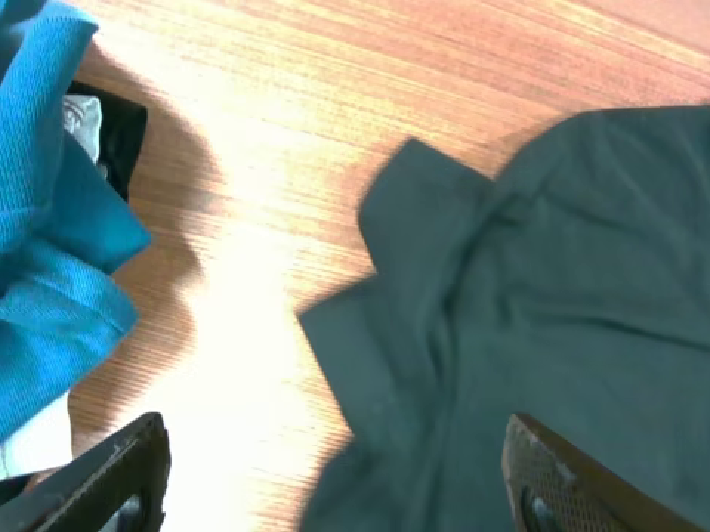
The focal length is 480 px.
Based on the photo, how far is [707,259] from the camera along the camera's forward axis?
1.135 feet

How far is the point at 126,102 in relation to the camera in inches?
10.78

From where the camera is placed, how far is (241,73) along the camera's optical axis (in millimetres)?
311

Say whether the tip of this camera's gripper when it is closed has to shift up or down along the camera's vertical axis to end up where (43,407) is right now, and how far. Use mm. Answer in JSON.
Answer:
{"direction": "down", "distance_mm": 25}

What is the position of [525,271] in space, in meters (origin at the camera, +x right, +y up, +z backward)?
(0.112, -0.003, -0.319)

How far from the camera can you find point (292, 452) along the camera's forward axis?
0.885 feet

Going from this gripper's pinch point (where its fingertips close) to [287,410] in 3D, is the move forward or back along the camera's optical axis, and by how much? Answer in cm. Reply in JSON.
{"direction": "forward", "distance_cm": 17.9}

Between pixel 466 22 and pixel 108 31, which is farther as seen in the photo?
pixel 466 22

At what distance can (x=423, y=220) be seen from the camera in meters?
0.313

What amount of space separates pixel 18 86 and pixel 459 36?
0.925ft

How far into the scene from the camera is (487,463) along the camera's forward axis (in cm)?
28.9

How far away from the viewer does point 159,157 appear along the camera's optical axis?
290mm

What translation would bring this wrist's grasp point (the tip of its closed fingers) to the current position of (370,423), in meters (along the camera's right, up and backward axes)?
(0.013, -0.058, -0.186)

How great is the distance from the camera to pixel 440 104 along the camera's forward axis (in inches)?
13.08

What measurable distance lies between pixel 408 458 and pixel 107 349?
0.578 ft

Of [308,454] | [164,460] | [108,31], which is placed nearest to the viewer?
[164,460]

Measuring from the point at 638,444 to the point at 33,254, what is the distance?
1.157 feet

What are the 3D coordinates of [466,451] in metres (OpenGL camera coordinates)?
(0.067, -0.111, -0.288)

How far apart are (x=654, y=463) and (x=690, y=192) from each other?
19.3cm

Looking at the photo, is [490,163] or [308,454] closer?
[308,454]

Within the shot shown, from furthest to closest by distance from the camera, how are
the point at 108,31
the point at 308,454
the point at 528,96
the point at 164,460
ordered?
the point at 528,96 > the point at 108,31 > the point at 308,454 > the point at 164,460

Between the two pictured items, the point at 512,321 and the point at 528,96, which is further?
the point at 528,96

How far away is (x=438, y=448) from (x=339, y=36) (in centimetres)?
27.7

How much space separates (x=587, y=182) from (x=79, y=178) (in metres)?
0.316

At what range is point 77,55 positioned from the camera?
0.622 feet

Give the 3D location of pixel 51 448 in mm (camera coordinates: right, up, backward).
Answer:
(-143, -86, -219)

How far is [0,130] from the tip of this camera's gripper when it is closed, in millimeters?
167
